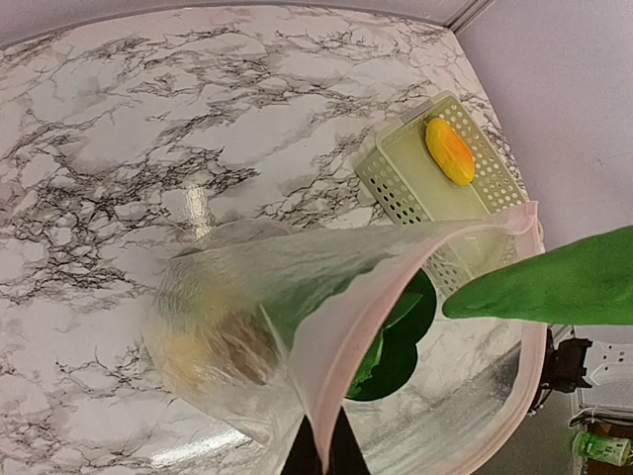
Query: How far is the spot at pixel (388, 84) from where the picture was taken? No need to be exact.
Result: 530 mm
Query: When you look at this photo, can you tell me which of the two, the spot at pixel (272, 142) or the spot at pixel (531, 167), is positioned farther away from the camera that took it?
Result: The spot at pixel (531, 167)
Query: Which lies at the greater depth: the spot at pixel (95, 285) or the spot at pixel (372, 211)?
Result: The spot at pixel (372, 211)
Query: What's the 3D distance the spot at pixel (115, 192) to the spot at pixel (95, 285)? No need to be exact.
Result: 111 mm
